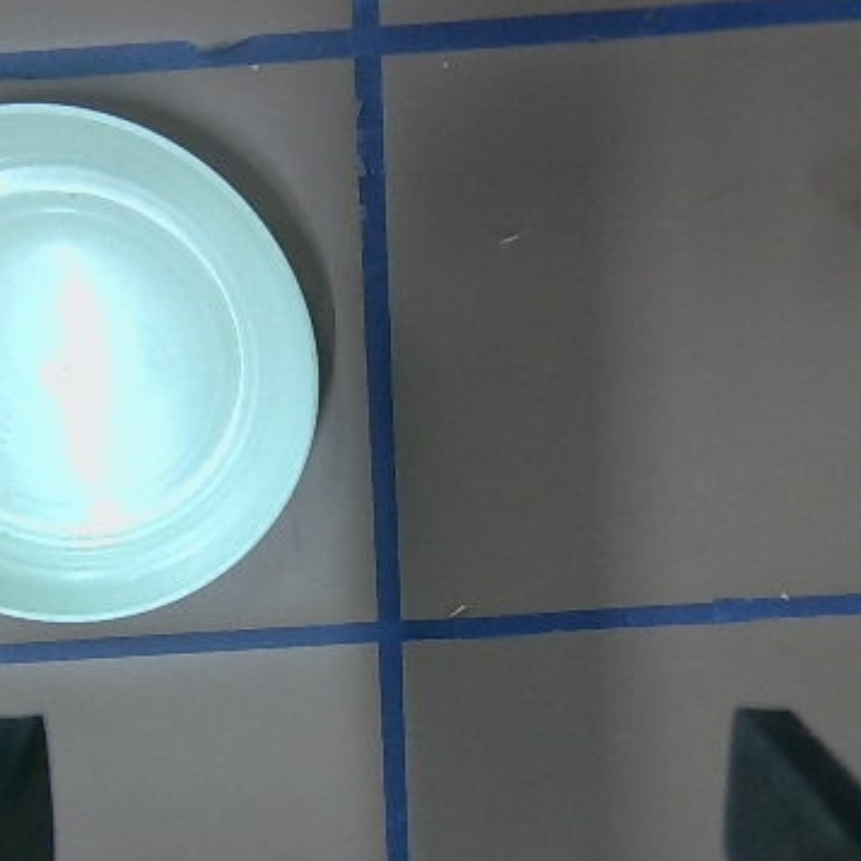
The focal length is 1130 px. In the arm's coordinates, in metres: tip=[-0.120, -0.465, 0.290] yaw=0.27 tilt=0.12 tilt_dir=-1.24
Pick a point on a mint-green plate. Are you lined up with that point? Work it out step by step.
Mint-green plate: pixel (49, 336)
Where the gripper would land: (346, 317)
Gap right in the image ≈ -0.113 m
Gap up in the image ≈ -0.004 m
Image right, in the arm's axes = (cos(yaw), sin(yaw)) = (cos(0.27), sin(0.27)) = (0.964, 0.267)
Image up, in the arm's axes = (-sin(yaw), cos(yaw)) = (-0.267, 0.964)
Move = gap right · image right + gap up · image up = -0.113 · (0.964, 0.267) + (-0.004) · (-0.267, 0.964) = (-0.108, -0.034) m
Target = tip + move = (-0.120, -0.465) + (-0.108, -0.034) = (-0.228, -0.499) m
Distance to move = √((-0.108)² + (-0.034)²) = 0.113 m
Lined up (within 0.02 m)? 0.113 ≥ 0.02, so no
